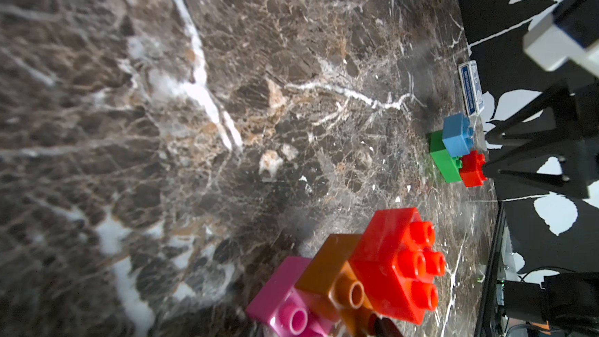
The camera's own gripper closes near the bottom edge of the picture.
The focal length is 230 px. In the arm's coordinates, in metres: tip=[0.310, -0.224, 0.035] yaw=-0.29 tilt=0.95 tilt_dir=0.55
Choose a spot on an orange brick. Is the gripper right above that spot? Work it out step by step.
Orange brick: at (323, 276)
Spot straight below the gripper: (315, 328)
Offset right in the image ≈ -0.003 m
Offset up in the image ≈ 0.021 m
Image right, in the arm's axes = (cos(yaw), sin(yaw)) = (cos(-0.29), sin(-0.29)) = (0.958, -0.286)
Image up, in the arm's axes = (-sin(yaw), cos(yaw)) = (0.286, 0.958)
Move = offset right * image right + offset up * image up = -0.003 * (0.958, -0.286) + 0.021 * (0.286, 0.958) = (0.003, 0.021) m
Target = tip + move = (0.310, -0.224) + (0.003, 0.021) = (0.313, -0.203) m
Length of the move = sqrt(0.003^2 + 0.021^2) = 0.021 m
Lined up (within 0.02 m)? 0.021 >= 0.02, so no
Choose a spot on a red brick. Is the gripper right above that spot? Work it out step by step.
Red brick: at (394, 262)
Spot straight below the gripper: (315, 328)
Offset right in the image ≈ 0.011 m
Offset up in the image ≈ 0.026 m
Image right, in the arm's axes = (cos(yaw), sin(yaw)) = (cos(-0.29), sin(-0.29)) = (0.958, -0.286)
Image up, in the arm's axes = (-sin(yaw), cos(yaw)) = (0.286, 0.958)
Move = offset right * image right + offset up * image up = 0.011 * (0.958, -0.286) + 0.026 * (0.286, 0.958) = (0.018, 0.022) m
Target = tip + move = (0.310, -0.224) + (0.018, 0.022) = (0.328, -0.202) m
Length of the move = sqrt(0.018^2 + 0.022^2) = 0.028 m
Lined up (within 0.02 m)? 0.028 >= 0.02, so no
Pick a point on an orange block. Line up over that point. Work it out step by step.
Orange block: at (350, 293)
Spot straight below the gripper: (315, 328)
Offset right in the image ≈ 0.000 m
Offset up in the image ≈ 0.016 m
Image right, in the arm's axes = (cos(yaw), sin(yaw)) = (cos(-0.29), sin(-0.29)) = (0.958, -0.286)
Image up, in the arm's axes = (-sin(yaw), cos(yaw)) = (0.286, 0.958)
Move = offset right * image right + offset up * image up = 0.000 * (0.958, -0.286) + 0.016 * (0.286, 0.958) = (0.005, 0.015) m
Target = tip + move = (0.310, -0.224) + (0.005, 0.015) = (0.315, -0.209) m
Length of the move = sqrt(0.005^2 + 0.015^2) = 0.016 m
Already lined up (within 0.02 m)? 0.016 < 0.02, so yes
